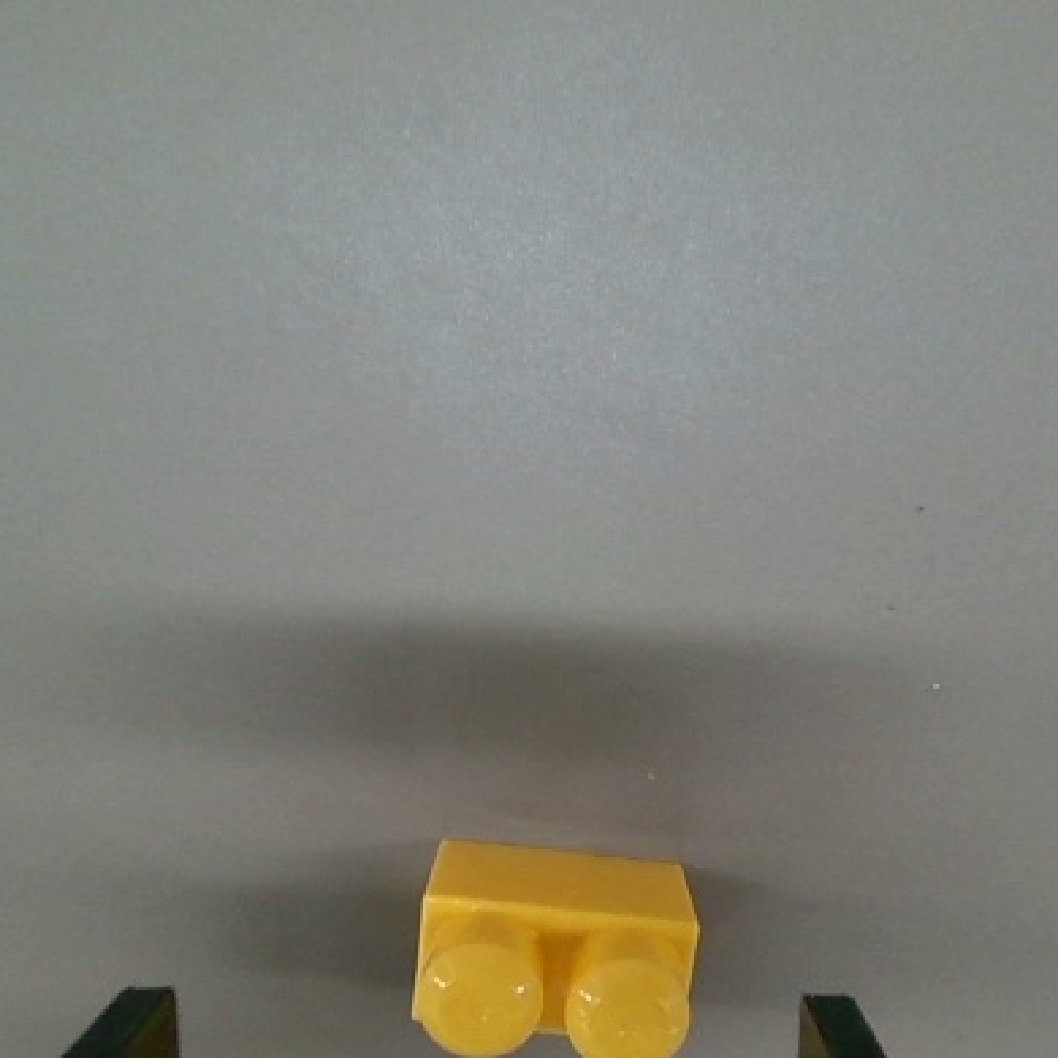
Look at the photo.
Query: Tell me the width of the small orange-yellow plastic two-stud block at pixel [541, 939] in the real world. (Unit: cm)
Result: 6.1 centimeters
